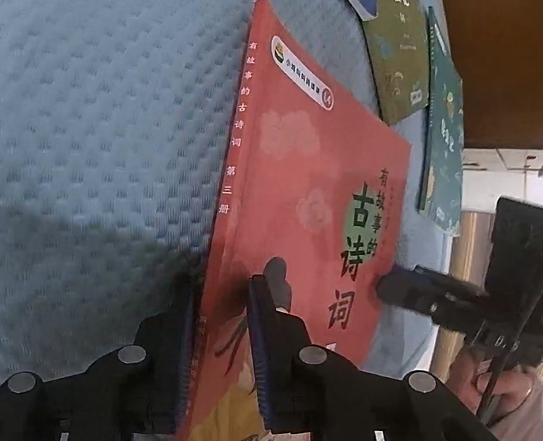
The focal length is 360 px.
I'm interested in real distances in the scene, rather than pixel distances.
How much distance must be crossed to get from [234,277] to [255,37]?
0.091 m

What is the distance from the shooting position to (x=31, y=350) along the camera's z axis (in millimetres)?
79

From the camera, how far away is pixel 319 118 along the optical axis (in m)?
0.164

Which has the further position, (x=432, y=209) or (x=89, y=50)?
(x=432, y=209)

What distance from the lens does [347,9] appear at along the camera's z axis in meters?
0.194

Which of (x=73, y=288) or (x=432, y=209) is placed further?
(x=432, y=209)

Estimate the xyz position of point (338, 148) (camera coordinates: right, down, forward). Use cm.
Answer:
(3.5, -3.6, 18.0)

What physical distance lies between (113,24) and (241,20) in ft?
0.188

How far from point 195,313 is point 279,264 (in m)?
0.047

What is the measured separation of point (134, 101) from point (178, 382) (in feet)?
0.255

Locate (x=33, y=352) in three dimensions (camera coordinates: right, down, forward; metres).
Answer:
(-0.064, 0.039, 0.079)

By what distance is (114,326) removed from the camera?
0.326 ft

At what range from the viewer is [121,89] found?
3.65 inches

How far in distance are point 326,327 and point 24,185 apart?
0.540ft

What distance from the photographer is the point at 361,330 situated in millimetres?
237

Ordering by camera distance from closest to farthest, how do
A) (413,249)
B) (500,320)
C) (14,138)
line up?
(14,138) → (500,320) → (413,249)

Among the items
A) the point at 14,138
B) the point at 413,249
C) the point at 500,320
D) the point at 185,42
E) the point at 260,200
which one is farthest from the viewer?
the point at 413,249

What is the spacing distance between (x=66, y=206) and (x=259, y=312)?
61mm

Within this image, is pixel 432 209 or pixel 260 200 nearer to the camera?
pixel 260 200

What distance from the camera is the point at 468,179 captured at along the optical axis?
1.620 metres

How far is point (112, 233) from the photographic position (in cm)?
9.6

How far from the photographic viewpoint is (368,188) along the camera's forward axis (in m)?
0.212

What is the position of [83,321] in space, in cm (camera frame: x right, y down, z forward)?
(-5.3, 3.0, 9.1)
